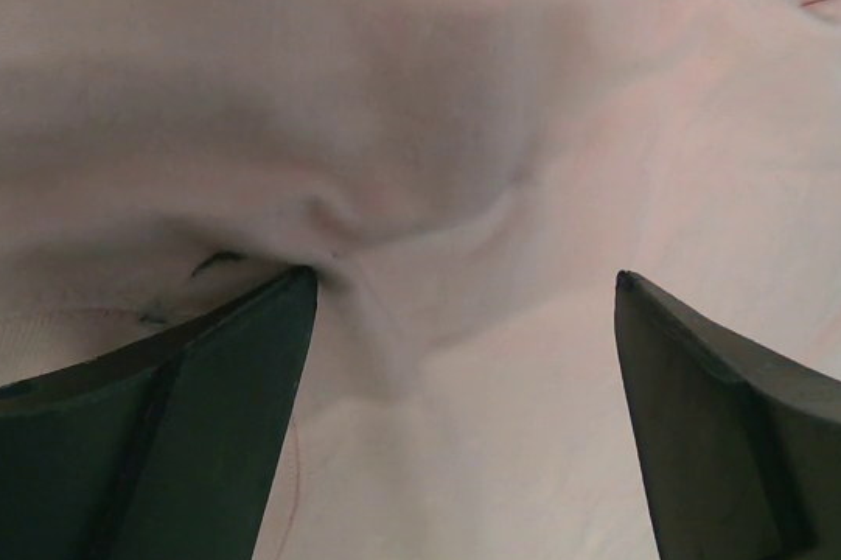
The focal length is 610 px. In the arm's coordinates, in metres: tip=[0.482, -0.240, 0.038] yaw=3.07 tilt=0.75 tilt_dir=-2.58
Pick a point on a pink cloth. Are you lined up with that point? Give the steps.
Pink cloth: at (471, 73)
Going straight down, the gripper lands at: (413, 244)
Offset right in the image ~ 0.018 m
Offset up in the image ~ 0.044 m
Image right, in the arm's axes = (cos(yaw), sin(yaw)) = (cos(3.07), sin(3.07)) = (-0.997, 0.072)
Image up, in the arm's axes = (-sin(yaw), cos(yaw)) = (-0.072, -0.997)
Move = offset right * image right + offset up * image up = 0.018 * (-0.997, 0.072) + 0.044 * (-0.072, -0.997) = (-0.021, -0.043) m
Goal = tip + move = (0.482, -0.240) + (-0.021, -0.043) = (0.461, -0.283) m
Distance to move = sqrt((-0.021)**2 + (-0.043)**2) = 0.048 m
Lined up (within 0.02 m)? 0.048 >= 0.02, so no
